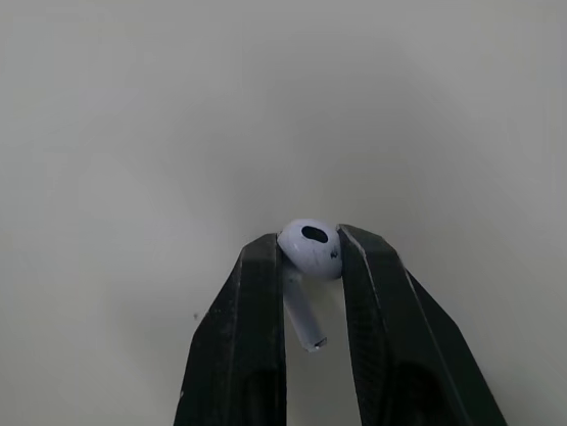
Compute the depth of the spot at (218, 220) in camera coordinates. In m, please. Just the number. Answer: 0.11
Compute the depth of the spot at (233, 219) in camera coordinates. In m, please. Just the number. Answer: 0.11
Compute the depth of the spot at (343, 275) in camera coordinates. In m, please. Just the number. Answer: 0.09
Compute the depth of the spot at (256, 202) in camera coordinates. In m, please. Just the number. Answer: 0.11
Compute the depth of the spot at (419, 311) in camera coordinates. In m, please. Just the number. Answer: 0.07
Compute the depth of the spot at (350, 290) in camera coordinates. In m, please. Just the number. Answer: 0.08
